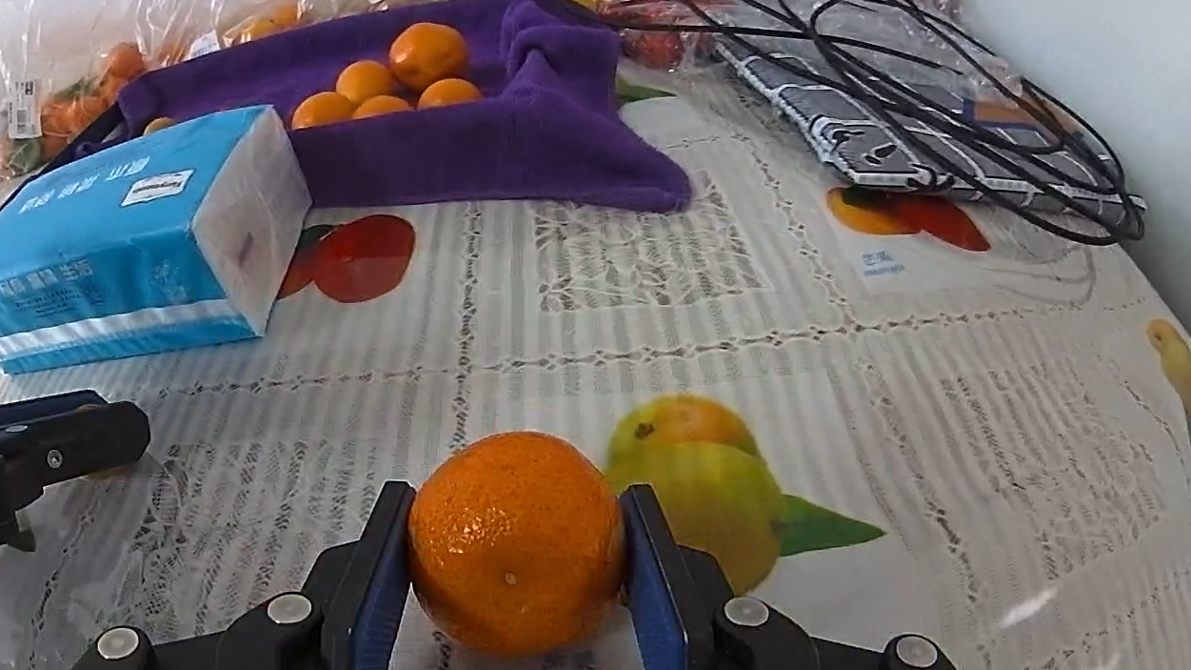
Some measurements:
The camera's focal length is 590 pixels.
Depth estimate for the purple towel @ [545, 133], please.
Answer:
approximately 21.6 cm
Grasp planning: width of the orange @ [514, 529]?
Answer:
approximately 3.8 cm
Depth estimate for the blue tissue pack @ [160, 241], please.
Answer:
approximately 15.3 cm
how far is the orange @ [514, 529] from the purple towel @ [545, 133] in real life
Answer:
approximately 16.6 cm
